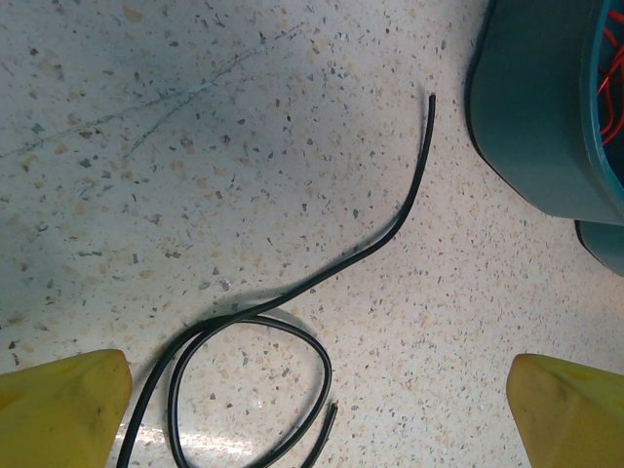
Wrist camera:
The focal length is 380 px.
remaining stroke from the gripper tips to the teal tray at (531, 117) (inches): 4.5
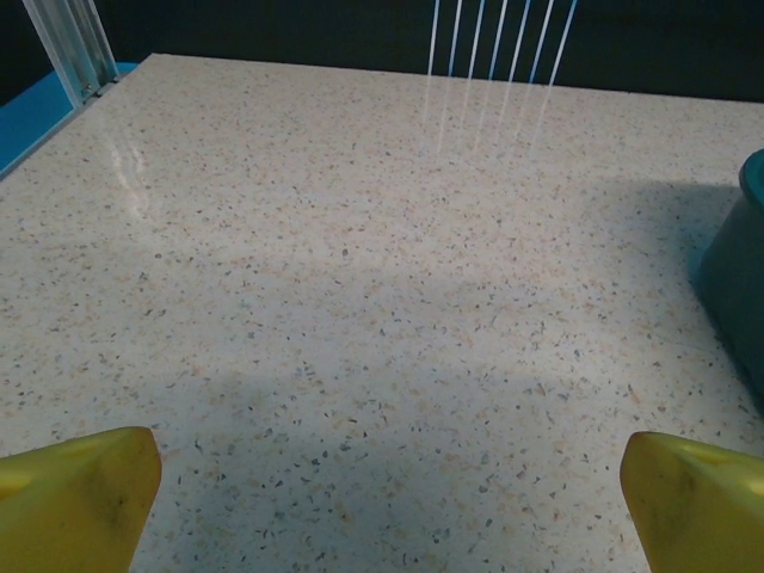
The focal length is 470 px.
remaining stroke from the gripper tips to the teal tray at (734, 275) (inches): 4.8
